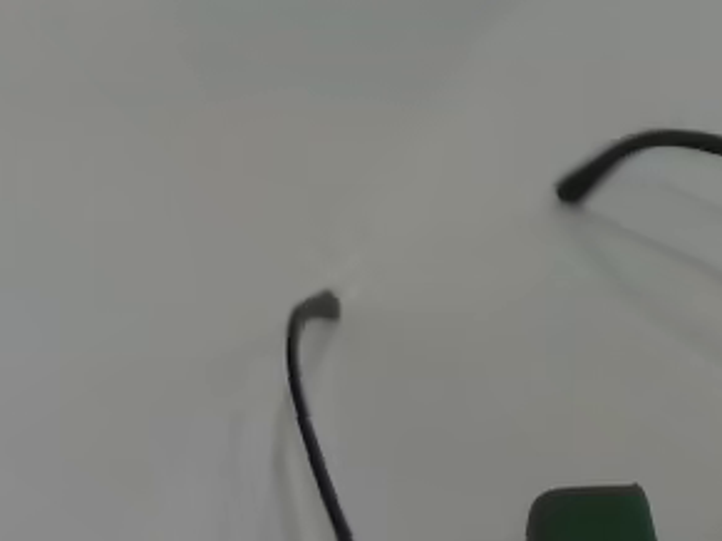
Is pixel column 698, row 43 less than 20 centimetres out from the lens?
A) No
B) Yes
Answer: A)
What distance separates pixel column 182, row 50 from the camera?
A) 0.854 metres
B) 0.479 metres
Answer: B)
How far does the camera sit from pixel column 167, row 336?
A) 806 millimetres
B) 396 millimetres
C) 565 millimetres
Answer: B)
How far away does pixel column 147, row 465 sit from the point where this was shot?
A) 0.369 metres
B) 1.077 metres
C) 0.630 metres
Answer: A)
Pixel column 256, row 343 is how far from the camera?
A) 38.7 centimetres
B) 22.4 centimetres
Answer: A)
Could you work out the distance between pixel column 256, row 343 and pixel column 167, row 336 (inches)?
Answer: 1.0 inches
